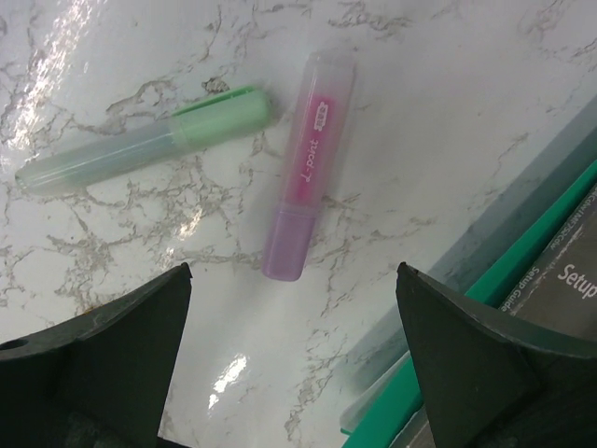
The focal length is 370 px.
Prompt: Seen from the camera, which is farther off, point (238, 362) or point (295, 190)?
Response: Point (238, 362).

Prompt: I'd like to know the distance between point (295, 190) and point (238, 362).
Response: Straight line: 5.2 inches.

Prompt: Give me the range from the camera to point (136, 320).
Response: 3.9 inches or so.

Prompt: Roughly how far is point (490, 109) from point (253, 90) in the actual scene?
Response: They're about 5.1 inches apart.

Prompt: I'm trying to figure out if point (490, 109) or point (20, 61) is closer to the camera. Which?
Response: Point (20, 61) is in front.

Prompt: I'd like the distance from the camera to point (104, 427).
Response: 3.3 inches, roughly.

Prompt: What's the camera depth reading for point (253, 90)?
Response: Depth: 6.6 inches.

